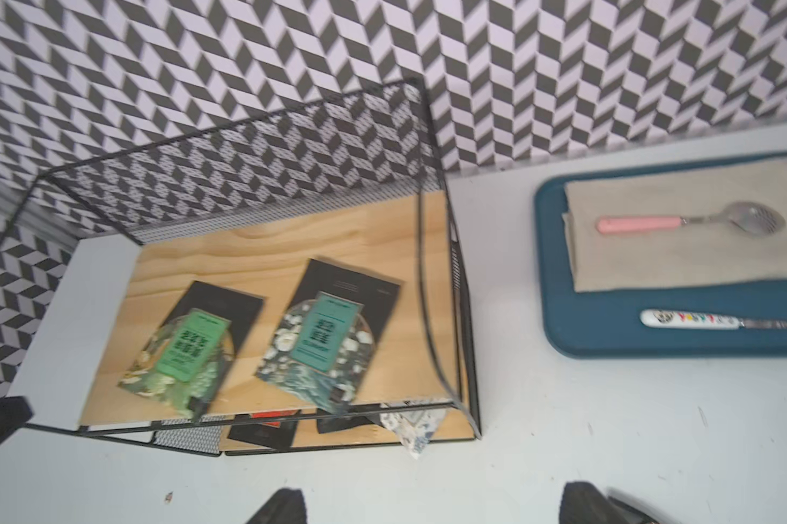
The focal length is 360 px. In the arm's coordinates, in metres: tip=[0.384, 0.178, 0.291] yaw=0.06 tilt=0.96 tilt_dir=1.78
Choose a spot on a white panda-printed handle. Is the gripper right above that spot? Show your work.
White panda-printed handle: pixel (656, 319)
Spot straight below the gripper: (465, 491)
Error right in the picture ≈ 0.202 m
Error up in the picture ≈ 0.144 m
Picture right, in the arm's axes = (cos(yaw), sin(yaw)) = (cos(0.06), sin(0.06)) = (0.998, 0.060)
Picture up, in the arm's axes = (-sin(yaw), cos(yaw)) = (-0.060, 0.998)
Move = error right · picture right + error up · picture up = 0.202 · (0.998, 0.060) + 0.144 · (-0.060, 0.998) = (0.193, 0.156) m
New position = tip + move = (0.384, 0.178) + (0.193, 0.156) = (0.577, 0.334) m
Length of the move = √(0.193² + 0.156²) = 0.248 m
Lined up (within 0.02 m)? 0.248 ≥ 0.02, so no
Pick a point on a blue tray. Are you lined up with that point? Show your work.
Blue tray: pixel (592, 323)
Spot straight below the gripper: (465, 491)
Error right in the picture ≈ 0.145 m
Error up in the picture ≈ 0.148 m
Picture right, in the arm's axes = (cos(yaw), sin(yaw)) = (cos(0.06), sin(0.06)) = (0.998, 0.060)
Picture up, in the arm's axes = (-sin(yaw), cos(yaw)) = (-0.060, 0.998)
Move = error right · picture right + error up · picture up = 0.145 · (0.998, 0.060) + 0.148 · (-0.060, 0.998) = (0.136, 0.156) m
New position = tip + move = (0.384, 0.178) + (0.136, 0.156) = (0.520, 0.334) m
Length of the move = √(0.136² + 0.156²) = 0.207 m
Lined up (within 0.02 m)? 0.207 ≥ 0.02, so no
